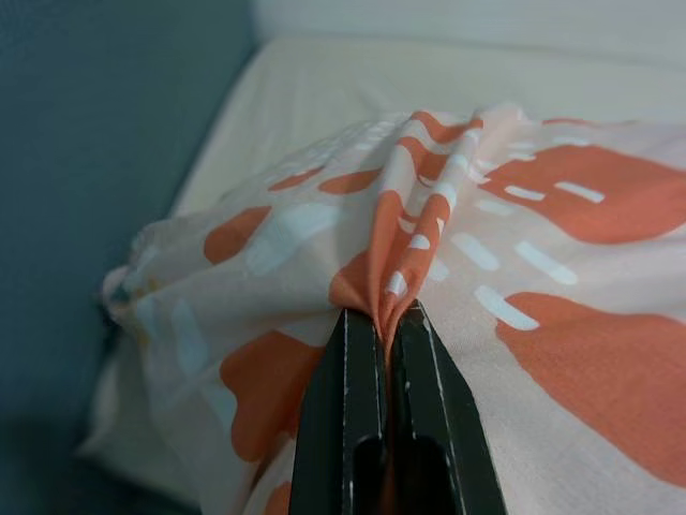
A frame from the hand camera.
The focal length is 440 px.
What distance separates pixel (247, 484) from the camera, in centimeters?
11.4 centimeters

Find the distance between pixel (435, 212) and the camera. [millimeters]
122 millimeters

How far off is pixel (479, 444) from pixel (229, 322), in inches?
3.7 inches

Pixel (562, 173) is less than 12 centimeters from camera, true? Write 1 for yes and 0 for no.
0

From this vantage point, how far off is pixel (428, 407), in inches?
2.8 inches

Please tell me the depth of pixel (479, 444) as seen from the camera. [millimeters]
68 millimeters

